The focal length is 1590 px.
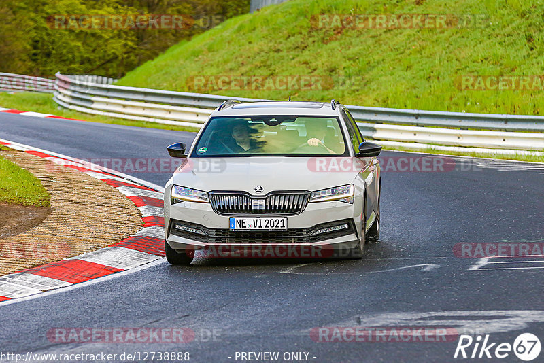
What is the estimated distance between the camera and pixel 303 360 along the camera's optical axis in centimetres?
1012

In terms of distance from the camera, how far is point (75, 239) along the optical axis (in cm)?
1831

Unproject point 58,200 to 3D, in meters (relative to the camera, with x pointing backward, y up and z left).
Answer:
(-22.70, -0.28, 3.04)

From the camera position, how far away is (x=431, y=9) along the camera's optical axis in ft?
211

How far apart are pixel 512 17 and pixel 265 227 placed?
4429cm

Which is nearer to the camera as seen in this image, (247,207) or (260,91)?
(247,207)

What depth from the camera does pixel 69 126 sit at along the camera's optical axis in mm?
43906

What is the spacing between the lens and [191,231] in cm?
1602

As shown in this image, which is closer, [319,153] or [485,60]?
[319,153]

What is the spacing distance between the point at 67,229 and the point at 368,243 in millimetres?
3656

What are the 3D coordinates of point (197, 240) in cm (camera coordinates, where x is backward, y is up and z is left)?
(-1593, -59, 74)

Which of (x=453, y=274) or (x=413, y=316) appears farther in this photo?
(x=453, y=274)

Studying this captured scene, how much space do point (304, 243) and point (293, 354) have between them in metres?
5.40

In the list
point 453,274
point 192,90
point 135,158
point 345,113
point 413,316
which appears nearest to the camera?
point 413,316

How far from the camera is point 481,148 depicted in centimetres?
3766

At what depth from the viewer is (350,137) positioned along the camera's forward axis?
18.4 meters

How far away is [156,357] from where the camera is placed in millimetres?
10406

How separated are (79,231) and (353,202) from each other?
4.46 meters

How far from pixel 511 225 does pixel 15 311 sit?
872 cm

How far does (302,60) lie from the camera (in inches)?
2534

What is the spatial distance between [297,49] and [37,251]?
50466 millimetres

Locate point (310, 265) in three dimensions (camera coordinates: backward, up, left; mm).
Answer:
(-16187, -853, -390)

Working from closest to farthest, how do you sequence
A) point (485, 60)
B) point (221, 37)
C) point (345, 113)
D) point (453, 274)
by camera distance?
point (453, 274) → point (345, 113) → point (485, 60) → point (221, 37)
